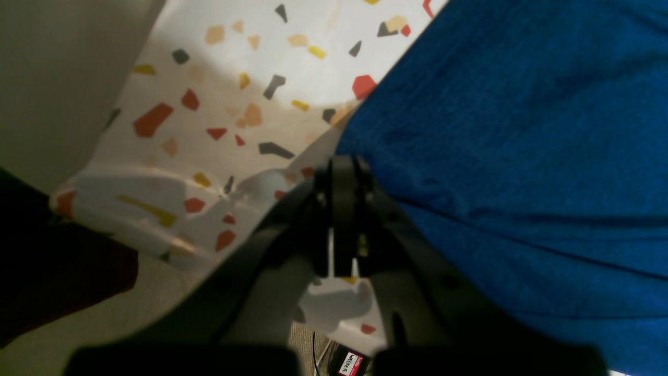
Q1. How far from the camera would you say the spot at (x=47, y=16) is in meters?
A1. About 0.149 metres.

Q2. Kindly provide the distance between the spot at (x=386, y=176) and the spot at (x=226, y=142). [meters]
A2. My estimate is 0.092 metres.

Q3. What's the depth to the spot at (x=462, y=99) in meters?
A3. Its depth is about 0.168 metres.

